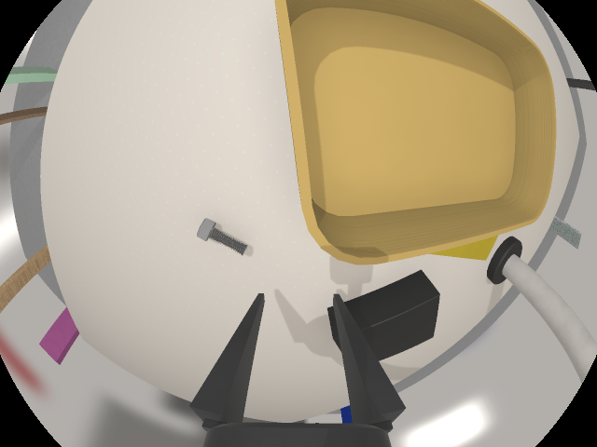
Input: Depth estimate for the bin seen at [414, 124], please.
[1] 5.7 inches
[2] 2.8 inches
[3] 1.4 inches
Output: 1
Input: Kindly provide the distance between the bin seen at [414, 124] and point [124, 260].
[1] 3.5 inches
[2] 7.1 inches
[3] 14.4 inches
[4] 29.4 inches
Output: 3
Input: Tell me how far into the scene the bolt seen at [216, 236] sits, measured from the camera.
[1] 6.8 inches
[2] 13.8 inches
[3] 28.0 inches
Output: 1
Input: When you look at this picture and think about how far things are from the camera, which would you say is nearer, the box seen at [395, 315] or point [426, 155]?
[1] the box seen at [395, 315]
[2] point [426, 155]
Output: 2
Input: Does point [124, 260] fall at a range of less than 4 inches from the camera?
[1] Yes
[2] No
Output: 2
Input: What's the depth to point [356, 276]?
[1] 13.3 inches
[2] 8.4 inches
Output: 2
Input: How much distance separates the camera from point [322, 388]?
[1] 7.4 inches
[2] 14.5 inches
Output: 2
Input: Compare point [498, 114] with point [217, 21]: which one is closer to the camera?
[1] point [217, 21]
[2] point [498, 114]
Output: 1
